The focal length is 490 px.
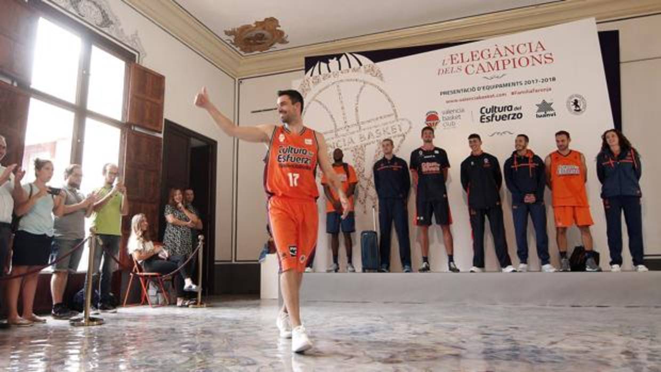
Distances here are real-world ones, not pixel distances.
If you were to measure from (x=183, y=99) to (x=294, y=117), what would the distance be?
16.0ft

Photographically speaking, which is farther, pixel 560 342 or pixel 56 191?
pixel 56 191

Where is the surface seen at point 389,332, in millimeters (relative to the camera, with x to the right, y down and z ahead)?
(359, 888, 2947)

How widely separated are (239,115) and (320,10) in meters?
2.39

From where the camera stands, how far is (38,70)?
4961 mm

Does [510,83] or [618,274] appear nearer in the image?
[618,274]

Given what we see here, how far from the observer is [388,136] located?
6.88 m

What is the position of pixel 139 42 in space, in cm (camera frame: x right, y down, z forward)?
(-248, -186, 633)

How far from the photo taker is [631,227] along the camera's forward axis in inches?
195

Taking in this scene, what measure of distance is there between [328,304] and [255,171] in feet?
11.5

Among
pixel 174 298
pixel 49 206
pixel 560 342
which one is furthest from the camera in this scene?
pixel 174 298

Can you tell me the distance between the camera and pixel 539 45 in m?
6.20

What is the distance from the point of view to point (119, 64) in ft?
20.0

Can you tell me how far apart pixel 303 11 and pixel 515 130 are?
11.2 ft

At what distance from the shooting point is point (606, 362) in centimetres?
203

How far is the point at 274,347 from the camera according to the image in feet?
7.95

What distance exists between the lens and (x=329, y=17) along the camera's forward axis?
7254 millimetres

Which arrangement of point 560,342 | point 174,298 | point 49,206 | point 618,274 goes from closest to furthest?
point 560,342, point 49,206, point 618,274, point 174,298

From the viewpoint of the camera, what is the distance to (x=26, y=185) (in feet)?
12.4

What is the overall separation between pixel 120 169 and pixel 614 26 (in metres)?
6.75

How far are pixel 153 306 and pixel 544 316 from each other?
3824mm

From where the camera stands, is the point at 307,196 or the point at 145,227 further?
the point at 145,227

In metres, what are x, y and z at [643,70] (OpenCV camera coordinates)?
(4.13, -1.53, 6.45)
